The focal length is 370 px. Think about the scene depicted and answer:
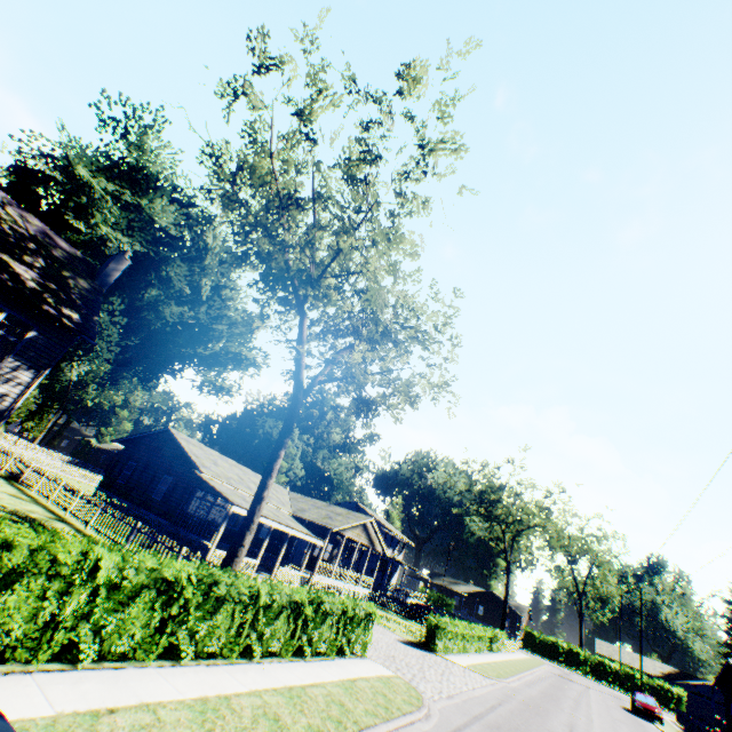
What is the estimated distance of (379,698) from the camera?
10.4 m

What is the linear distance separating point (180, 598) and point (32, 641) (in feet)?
8.01

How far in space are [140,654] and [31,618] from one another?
2287 mm

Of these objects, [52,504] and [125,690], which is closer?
[125,690]

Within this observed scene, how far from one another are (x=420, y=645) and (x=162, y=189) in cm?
4639

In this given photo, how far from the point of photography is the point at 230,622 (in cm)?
902

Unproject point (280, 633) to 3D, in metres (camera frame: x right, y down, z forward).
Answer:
(-2.39, 7.48, 10.26)

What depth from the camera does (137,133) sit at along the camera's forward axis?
3625 centimetres

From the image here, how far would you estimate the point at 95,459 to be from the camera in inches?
2714

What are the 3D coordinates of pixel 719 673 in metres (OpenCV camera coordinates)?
(32.58, 28.27, 33.69)

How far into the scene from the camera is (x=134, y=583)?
693cm

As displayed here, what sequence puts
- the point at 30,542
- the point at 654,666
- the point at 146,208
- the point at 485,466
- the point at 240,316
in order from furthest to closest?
the point at 654,666
the point at 240,316
the point at 485,466
the point at 146,208
the point at 30,542

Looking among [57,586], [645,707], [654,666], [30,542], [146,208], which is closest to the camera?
[30,542]

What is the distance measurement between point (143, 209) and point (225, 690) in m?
45.9

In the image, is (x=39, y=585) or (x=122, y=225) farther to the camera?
(x=122, y=225)

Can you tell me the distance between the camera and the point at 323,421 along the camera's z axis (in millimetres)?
73438

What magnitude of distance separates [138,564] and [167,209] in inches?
1623

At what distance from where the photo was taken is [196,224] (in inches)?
1793

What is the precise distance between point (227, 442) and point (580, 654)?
65.1 meters

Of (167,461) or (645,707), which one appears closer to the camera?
(167,461)

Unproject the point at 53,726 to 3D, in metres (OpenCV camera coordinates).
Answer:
(-4.03, 4.64, 4.71)

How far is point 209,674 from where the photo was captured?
783 centimetres

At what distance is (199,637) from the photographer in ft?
27.0
